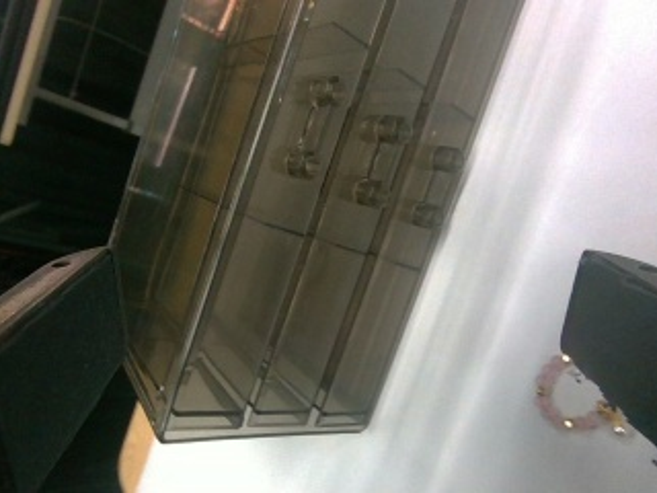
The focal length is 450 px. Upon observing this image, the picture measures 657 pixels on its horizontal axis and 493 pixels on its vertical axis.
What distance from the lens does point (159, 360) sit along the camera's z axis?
0.536 ft

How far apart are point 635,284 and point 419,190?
12.4 centimetres

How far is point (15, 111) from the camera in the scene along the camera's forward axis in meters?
0.98

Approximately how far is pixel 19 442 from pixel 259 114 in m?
0.11

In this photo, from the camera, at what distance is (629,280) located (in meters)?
0.07

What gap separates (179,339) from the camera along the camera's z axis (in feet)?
0.50

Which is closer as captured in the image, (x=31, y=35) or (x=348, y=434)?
(x=348, y=434)

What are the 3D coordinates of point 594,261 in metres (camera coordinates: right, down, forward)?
(0.047, 0.003, 0.082)

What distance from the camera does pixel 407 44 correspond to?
17.0 cm

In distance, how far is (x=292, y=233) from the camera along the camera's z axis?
163 mm

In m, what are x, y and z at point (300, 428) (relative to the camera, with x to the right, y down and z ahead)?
(-0.012, 0.078, 0.190)

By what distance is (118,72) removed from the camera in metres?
1.50

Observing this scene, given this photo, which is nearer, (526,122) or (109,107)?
(526,122)

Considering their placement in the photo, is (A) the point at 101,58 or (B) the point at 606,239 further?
(A) the point at 101,58

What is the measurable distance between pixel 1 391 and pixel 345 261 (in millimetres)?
136

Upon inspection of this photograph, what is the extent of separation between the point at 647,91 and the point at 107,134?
5.329ft

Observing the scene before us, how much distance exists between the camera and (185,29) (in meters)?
0.24
